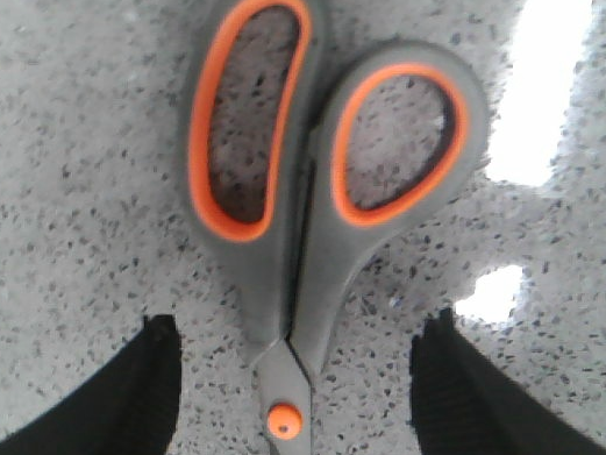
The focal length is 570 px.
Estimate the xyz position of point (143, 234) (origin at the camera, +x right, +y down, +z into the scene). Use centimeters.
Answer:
(-4.8, 0.2, 17.3)

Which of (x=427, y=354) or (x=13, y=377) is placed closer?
(x=427, y=354)

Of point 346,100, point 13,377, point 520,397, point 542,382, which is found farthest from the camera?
point 13,377

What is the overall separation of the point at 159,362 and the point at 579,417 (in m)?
0.124

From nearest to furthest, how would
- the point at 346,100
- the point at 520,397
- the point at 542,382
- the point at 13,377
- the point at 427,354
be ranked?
the point at 520,397, the point at 427,354, the point at 346,100, the point at 542,382, the point at 13,377

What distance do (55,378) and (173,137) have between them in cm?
9.0

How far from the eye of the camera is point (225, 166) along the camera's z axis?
164 mm

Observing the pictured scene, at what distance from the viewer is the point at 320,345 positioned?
0.162 meters

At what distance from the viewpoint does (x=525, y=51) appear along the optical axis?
14.3cm

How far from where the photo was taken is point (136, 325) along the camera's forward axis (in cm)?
18.0

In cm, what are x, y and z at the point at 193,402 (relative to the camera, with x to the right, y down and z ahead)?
(-3.4, 5.4, 18.3)

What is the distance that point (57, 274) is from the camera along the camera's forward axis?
180 mm

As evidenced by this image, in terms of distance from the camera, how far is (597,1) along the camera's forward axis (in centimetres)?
13.8

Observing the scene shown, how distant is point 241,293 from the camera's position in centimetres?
16.2

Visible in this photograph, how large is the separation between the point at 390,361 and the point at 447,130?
0.068 m

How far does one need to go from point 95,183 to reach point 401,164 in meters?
0.090

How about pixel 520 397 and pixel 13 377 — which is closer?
pixel 520 397

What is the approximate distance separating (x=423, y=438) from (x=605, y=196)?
82 millimetres

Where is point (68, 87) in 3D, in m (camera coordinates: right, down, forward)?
(-0.068, -0.041, 0.165)

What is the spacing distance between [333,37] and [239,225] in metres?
0.057

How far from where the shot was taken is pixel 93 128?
167 mm

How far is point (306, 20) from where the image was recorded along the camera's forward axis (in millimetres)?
138
